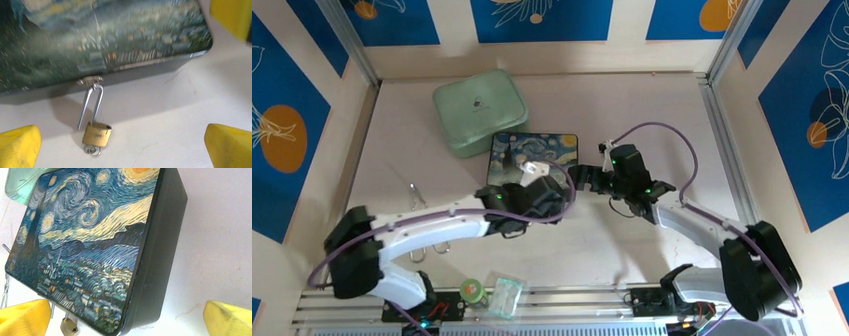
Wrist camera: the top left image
gripper axis vs the box latch at 90,81: inside 1 cm? nope
How far ahead of your fingertips is the box latch at 90,81, counting only the way the gripper faces? Tell me briefly. 5.6 cm in the pointing direction.
